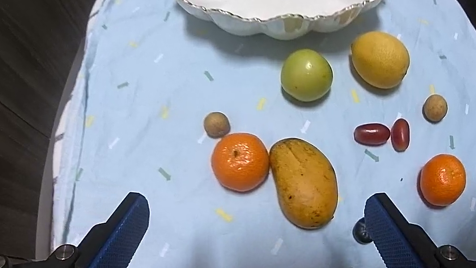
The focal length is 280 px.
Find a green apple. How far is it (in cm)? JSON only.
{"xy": [305, 75], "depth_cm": 23.7}
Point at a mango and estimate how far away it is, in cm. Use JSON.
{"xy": [304, 180], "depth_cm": 19.8}
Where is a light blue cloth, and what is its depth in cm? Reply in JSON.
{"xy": [153, 100], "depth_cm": 27.9}
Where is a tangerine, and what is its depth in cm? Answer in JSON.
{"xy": [240, 161], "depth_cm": 20.8}
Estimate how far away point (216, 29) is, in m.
0.322
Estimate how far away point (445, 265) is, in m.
0.058
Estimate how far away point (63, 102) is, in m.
0.806
